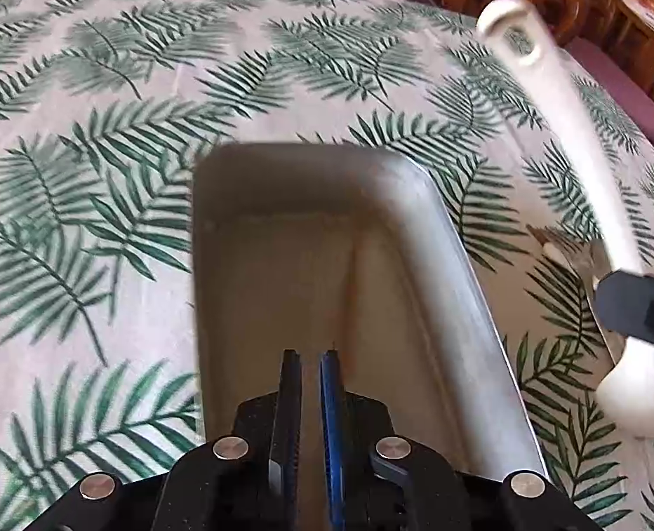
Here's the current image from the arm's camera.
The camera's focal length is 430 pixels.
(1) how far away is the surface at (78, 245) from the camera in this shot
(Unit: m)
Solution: 0.21 metres
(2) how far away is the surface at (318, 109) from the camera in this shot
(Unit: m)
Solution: 0.33 metres
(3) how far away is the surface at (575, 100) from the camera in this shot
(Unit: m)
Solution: 0.10 metres
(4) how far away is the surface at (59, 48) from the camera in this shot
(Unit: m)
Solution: 0.31 metres
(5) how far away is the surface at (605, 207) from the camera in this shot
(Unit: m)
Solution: 0.11 metres
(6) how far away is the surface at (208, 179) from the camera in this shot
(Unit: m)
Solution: 0.20 metres
